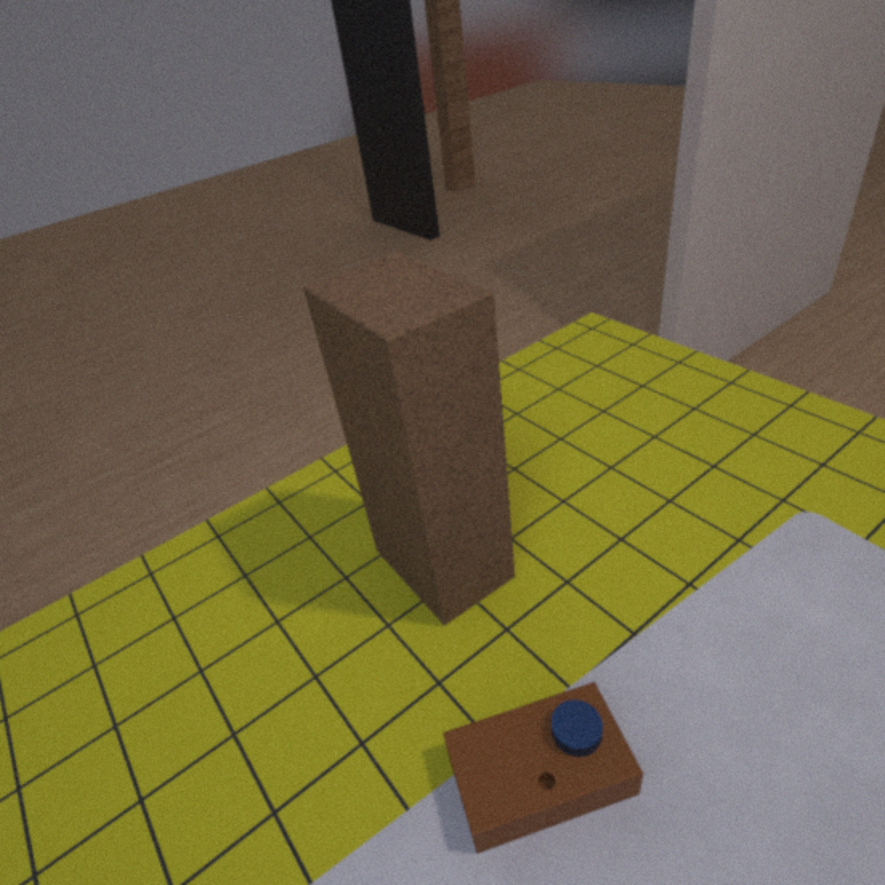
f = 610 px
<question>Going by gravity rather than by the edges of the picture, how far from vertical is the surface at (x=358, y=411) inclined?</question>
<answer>0 deg.</answer>
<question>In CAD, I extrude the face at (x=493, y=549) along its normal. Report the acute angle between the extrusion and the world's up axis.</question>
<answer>90 deg.</answer>
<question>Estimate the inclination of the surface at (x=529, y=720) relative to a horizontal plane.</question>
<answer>0 deg.</answer>
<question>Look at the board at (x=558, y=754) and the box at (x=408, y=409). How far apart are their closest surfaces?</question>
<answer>62 mm.</answer>
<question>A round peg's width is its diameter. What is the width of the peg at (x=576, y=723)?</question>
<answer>20 mm.</answer>
